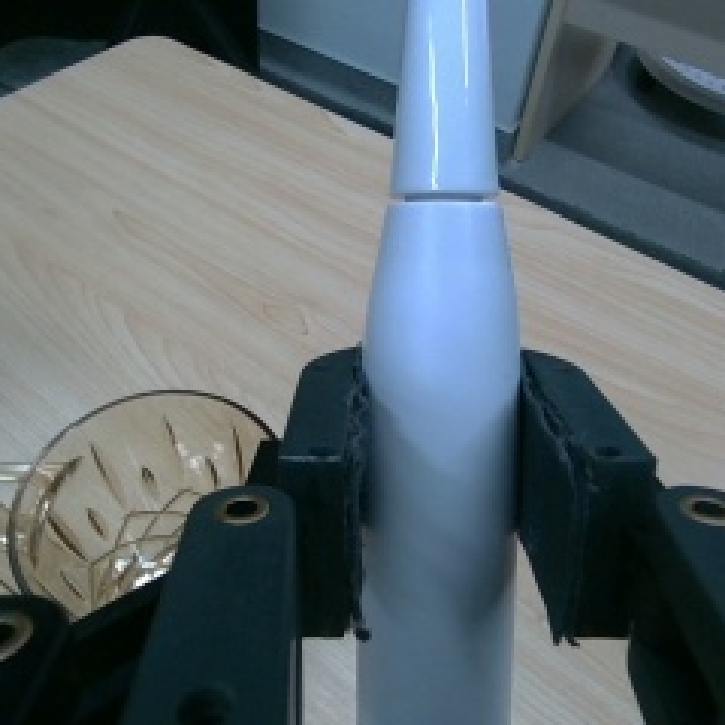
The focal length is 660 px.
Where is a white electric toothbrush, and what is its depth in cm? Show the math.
Location: (439, 394)
Endpoints: (363, 361), (517, 364)
Apparent size = √((517 - 363)² + (364 - 361)²) = 154 px
Real size ≈ 2.2 cm
Distance from the camera = focal length × real size / apparent size = 660 × 2.2 / 154 = 9.4 cm
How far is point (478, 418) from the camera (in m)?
0.09
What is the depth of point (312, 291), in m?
0.37
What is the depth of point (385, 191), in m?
0.43
